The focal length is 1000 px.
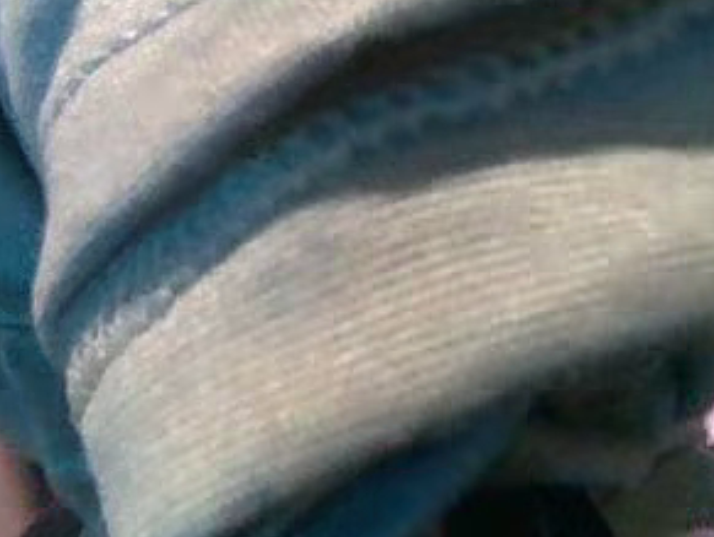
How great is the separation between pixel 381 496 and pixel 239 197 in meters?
0.020

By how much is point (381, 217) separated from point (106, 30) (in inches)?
0.88

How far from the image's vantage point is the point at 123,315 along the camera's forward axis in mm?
60

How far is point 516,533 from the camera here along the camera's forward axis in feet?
0.246

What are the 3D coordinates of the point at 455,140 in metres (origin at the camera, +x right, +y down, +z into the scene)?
(0.006, -0.007, 0.058)

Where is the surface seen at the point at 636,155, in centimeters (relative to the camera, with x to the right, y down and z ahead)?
(1.6, -0.7, 5.8)

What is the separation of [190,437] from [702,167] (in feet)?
0.107

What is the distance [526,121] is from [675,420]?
37mm

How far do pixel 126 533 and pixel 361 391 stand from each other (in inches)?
0.68

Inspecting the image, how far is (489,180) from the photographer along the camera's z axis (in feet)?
0.188

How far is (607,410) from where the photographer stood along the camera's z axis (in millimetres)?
79

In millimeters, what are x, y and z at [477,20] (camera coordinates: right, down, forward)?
(7, -14, 56)

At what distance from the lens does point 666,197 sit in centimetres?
5.8

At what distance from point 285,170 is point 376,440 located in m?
0.016

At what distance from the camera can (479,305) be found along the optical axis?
0.055m

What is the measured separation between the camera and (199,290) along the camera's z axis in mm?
58

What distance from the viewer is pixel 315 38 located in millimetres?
55

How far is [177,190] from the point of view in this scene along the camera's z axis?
2.27 inches
